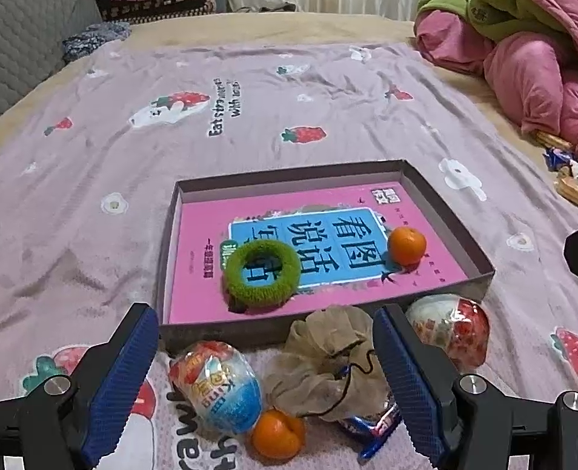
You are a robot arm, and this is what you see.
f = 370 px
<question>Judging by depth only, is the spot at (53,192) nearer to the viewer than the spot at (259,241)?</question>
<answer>no</answer>
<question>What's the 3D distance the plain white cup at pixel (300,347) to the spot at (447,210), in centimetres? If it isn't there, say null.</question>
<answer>null</answer>
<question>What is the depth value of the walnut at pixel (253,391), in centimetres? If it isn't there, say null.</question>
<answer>null</answer>
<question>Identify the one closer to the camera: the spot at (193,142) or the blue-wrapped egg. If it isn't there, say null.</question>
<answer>the blue-wrapped egg</answer>
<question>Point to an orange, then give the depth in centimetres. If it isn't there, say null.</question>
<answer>(408,247), 35.3 centimetres</answer>
